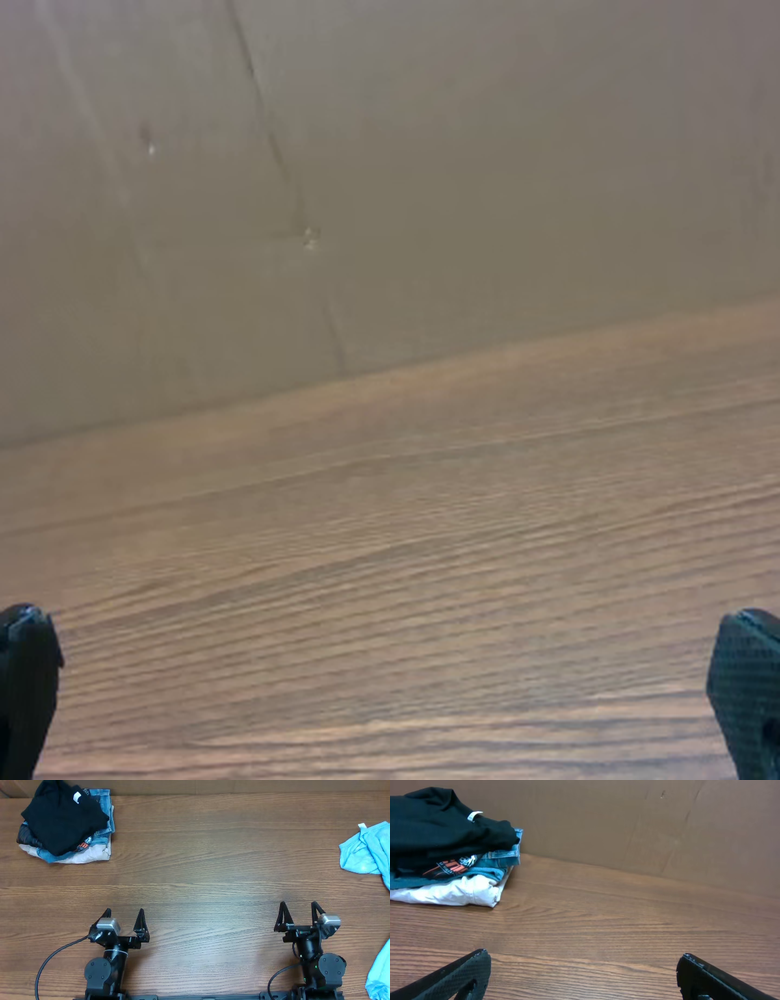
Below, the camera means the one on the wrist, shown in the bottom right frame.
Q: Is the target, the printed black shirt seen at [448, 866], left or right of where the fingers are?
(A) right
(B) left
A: B
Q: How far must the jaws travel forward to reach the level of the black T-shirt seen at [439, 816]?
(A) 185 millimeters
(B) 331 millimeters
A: B
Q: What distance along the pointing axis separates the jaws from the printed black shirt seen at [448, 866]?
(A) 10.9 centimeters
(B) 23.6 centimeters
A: B
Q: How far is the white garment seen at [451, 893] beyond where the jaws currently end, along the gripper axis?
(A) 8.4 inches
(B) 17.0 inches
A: A
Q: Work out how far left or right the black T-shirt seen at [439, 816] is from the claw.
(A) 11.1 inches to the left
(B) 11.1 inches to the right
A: A
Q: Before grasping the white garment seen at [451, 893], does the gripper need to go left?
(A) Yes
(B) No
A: A
